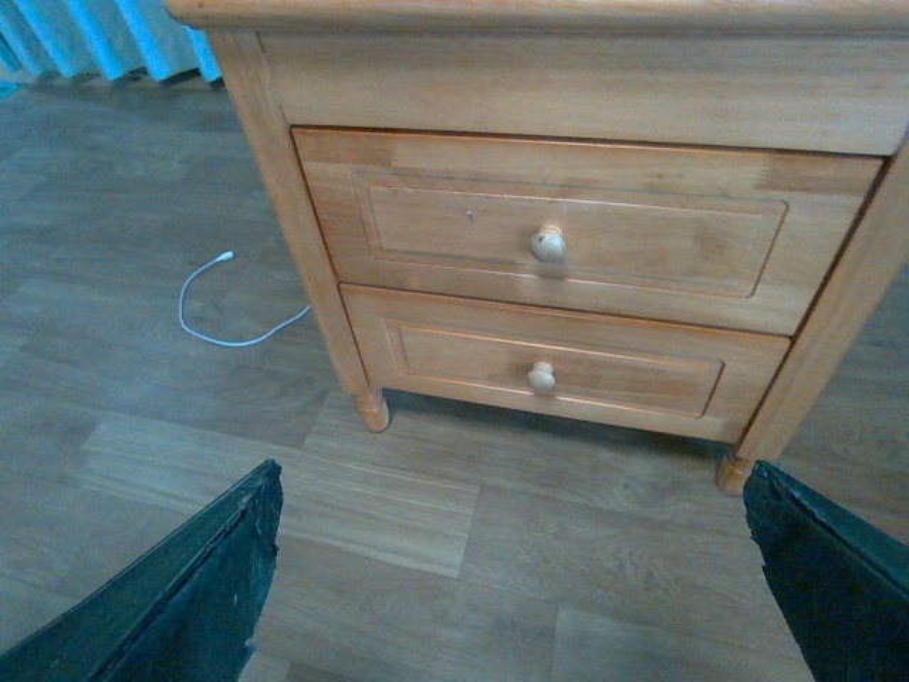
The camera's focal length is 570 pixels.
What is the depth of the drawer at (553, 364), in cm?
51.9
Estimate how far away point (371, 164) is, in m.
0.406
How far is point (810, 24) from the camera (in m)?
0.270
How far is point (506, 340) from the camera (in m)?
0.508
